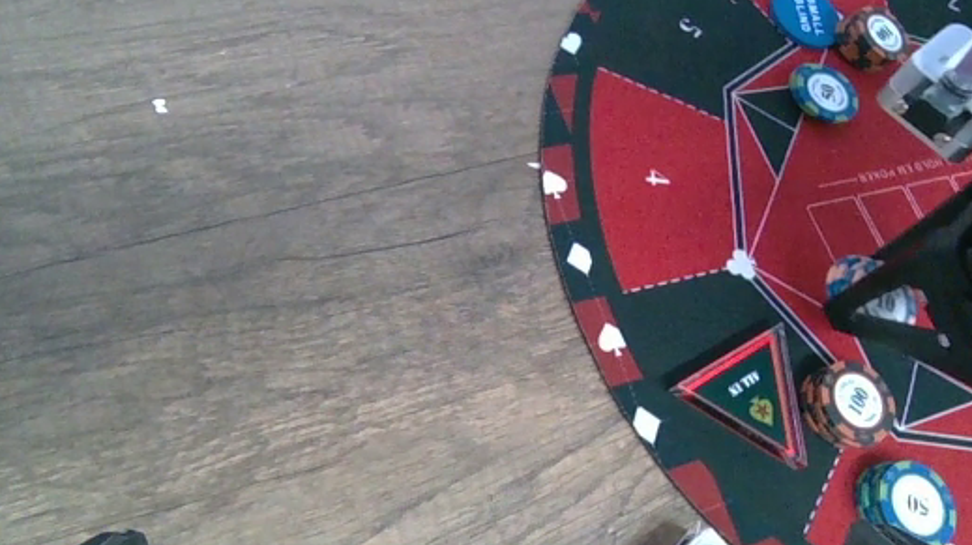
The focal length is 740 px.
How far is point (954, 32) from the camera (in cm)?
26.7
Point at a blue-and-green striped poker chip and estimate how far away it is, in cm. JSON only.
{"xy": [824, 92], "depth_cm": 42.4}
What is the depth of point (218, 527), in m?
0.274
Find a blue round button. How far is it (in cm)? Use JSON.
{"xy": [808, 17], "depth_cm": 45.7}
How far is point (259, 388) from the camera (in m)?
0.297
